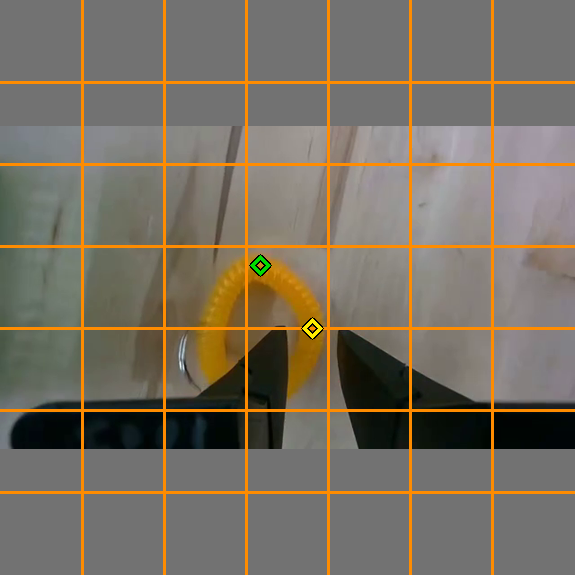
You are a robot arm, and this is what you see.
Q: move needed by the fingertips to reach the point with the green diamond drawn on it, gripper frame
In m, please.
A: Estimate: 0.021 m to the left, 0.026 m up and 0.011 m forward.
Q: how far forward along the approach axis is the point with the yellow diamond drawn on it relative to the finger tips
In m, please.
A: Roughly 0.006 m ahead of the tips.
